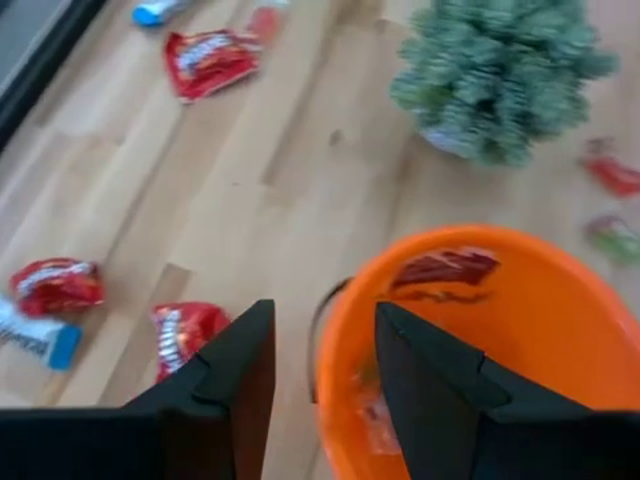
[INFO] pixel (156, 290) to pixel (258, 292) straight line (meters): 0.08
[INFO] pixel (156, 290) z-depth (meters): 0.34
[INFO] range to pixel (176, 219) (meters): 0.36
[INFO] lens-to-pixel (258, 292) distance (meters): 0.35
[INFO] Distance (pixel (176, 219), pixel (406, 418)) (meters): 0.31
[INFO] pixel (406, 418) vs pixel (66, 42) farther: pixel (66, 42)
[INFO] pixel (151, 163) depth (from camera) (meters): 0.38
